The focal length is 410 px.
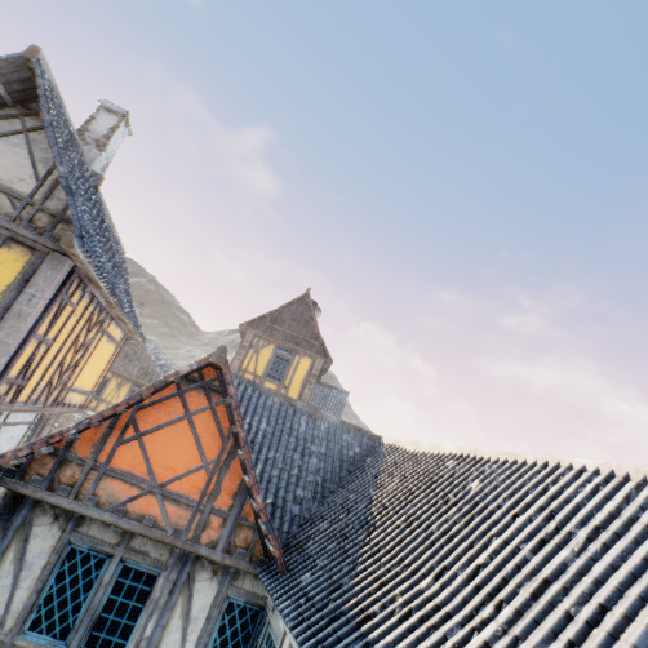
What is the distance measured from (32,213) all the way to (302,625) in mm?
8162

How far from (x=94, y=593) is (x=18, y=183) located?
7.36 metres

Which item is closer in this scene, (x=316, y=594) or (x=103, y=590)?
(x=316, y=594)

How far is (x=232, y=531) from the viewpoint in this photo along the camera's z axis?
701 centimetres

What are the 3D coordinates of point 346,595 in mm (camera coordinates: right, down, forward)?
(274, 3244, 5132)

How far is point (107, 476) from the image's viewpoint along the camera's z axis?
6679mm

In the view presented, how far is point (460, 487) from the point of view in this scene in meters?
6.26

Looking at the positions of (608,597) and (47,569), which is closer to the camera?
(608,597)

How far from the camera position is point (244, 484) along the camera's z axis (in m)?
7.20

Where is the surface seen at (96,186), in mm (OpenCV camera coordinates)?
(-6290, -3810, 11266)

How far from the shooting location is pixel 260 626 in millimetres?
7231

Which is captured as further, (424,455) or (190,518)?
(424,455)

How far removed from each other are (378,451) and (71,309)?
302 inches

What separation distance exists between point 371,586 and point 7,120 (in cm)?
1032

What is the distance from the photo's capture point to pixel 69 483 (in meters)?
6.52

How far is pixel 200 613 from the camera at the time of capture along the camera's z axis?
7.12 metres

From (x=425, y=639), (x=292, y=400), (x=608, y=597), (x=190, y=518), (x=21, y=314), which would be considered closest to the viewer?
(x=608, y=597)

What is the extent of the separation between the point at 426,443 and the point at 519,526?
397 cm

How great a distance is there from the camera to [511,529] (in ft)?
15.4

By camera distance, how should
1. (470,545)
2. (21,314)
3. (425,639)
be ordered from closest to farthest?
(425,639)
(470,545)
(21,314)

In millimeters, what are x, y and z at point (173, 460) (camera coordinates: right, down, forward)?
(-2489, 2244, 6997)

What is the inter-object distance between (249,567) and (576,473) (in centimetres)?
513

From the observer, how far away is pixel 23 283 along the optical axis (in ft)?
24.7
